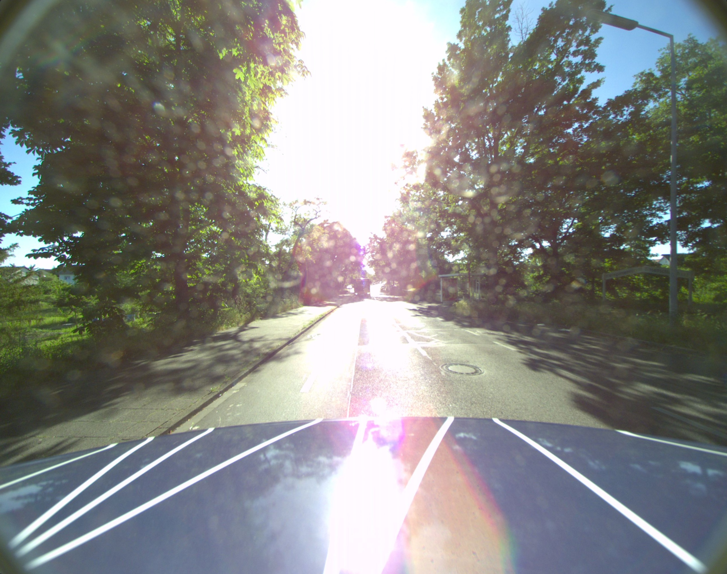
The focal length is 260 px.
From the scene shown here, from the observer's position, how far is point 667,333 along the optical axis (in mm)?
6239

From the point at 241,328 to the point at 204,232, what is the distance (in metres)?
4.34

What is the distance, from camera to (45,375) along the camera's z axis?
4.36 meters

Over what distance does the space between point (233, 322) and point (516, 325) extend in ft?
37.4

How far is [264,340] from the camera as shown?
804 centimetres

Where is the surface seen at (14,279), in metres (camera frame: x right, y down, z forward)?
(-13.95, -0.40, 10.16)

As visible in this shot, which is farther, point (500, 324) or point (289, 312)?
point (289, 312)

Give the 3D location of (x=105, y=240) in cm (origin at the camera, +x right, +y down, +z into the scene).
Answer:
(-739, -140, 729)

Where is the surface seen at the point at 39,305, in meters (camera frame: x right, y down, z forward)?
(-10.65, 0.51, 8.37)

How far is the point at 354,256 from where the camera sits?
4381cm

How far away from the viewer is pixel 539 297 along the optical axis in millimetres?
22543

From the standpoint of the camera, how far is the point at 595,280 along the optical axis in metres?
22.1

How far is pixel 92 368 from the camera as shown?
16.0ft

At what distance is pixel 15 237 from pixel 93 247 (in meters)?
2.20

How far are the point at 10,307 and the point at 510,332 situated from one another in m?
16.6

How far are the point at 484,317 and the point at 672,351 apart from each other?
6.36 meters

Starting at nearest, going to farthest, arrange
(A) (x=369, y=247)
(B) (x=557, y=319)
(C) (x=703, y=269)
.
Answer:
1. (B) (x=557, y=319)
2. (C) (x=703, y=269)
3. (A) (x=369, y=247)

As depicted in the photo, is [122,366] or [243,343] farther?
[243,343]

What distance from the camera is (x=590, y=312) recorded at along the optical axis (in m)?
9.38

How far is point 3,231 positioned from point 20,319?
6.22 metres

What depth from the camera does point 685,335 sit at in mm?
5943

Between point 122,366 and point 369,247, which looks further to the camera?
point 369,247

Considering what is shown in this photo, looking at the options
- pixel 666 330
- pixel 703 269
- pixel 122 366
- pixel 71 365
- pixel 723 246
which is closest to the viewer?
pixel 71 365
